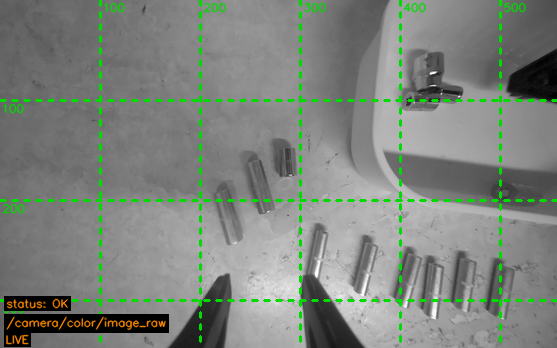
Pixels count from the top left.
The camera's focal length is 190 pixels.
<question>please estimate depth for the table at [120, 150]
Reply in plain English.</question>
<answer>7.7 in.</answer>
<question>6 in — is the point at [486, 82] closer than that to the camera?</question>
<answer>no</answer>
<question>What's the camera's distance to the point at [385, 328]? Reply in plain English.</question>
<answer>7.7 in from the camera.</answer>
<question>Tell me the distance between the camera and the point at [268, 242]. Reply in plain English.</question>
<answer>Estimated at 7.7 in.</answer>
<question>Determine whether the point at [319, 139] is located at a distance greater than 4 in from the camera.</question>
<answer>yes</answer>
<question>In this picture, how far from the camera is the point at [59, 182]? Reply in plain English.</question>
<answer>Depth: 7.7 in.</answer>
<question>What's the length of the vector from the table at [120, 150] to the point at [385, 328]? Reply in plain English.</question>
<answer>Estimated: 12.4 in.</answer>
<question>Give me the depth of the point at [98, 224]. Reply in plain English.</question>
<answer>Maybe 7.6 in.</answer>
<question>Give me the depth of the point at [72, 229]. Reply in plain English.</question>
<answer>It's 7.6 in away.</answer>
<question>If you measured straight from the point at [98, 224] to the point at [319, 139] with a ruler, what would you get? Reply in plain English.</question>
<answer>roughly 9.3 in</answer>
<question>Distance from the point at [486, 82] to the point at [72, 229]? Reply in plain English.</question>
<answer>About 17.5 in.</answer>
